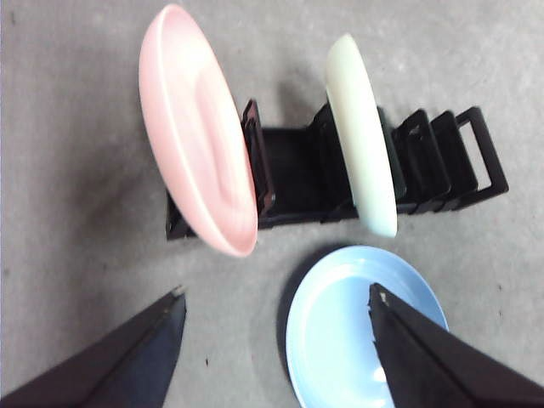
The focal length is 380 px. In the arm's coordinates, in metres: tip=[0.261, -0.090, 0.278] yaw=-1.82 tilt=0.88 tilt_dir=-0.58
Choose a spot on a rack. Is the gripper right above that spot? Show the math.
Rack: at (289, 170)
Spot straight below the gripper: (172, 359)
Error right in the picture ≈ 0.103 m
Error up in the picture ≈ 0.201 m
Picture right, in the arm's axes = (cos(yaw), sin(yaw)) = (cos(-1.82), sin(-1.82)) = (-0.247, -0.969)
Picture up, in the arm's axes = (-sin(yaw), cos(yaw)) = (0.969, -0.247)
Move = error right × picture right + error up × picture up = 0.103 × (-0.247, -0.969) + 0.201 × (0.969, -0.247) = (0.169, -0.149) m
New position = tip + move = (0.261, -0.090) + (0.169, -0.149) = (0.430, -0.239) m
Distance to move = √(0.169² + (-0.149)²) = 0.225 m
Lined up (within 0.02 m)? 0.225 ≥ 0.02, so no
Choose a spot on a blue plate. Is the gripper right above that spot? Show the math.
Blue plate: at (340, 332)
Spot straight below the gripper: (172, 359)
Error right in the picture ≈ 0.165 m
Error up in the picture ≈ 0.029 m
Picture right, in the arm's axes = (cos(yaw), sin(yaw)) = (cos(-1.82), sin(-1.82)) = (-0.247, -0.969)
Picture up, in the arm's axes = (-sin(yaw), cos(yaw)) = (0.969, -0.247)
Move = error right × picture right + error up × picture up = 0.165 × (-0.247, -0.969) + 0.029 × (0.969, -0.247) = (-0.013, -0.167) m
New position = tip + move = (0.261, -0.090) + (-0.013, -0.167) = (0.248, -0.257) m
Distance to move = √((-0.013)² + (-0.167)²) = 0.168 m
Lined up (within 0.02 m)? 0.168 ≥ 0.02, so no
